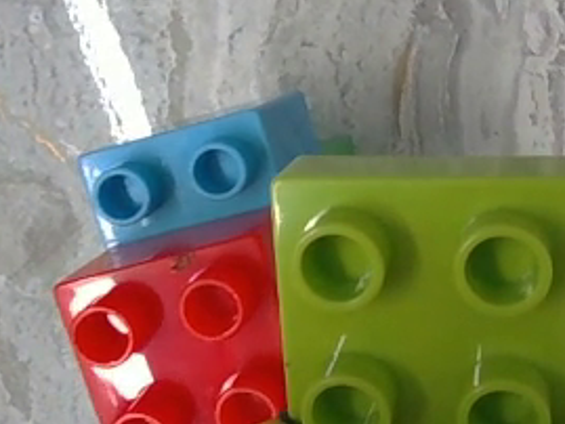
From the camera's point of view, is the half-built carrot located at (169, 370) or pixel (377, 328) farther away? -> half-built carrot located at (169, 370)
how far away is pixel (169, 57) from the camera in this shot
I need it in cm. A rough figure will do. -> 21
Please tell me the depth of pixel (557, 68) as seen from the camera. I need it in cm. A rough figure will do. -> 19
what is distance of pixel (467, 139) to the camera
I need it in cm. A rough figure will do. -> 20
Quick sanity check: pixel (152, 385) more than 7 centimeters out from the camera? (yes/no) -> Yes.
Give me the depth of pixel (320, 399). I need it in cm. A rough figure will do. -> 9
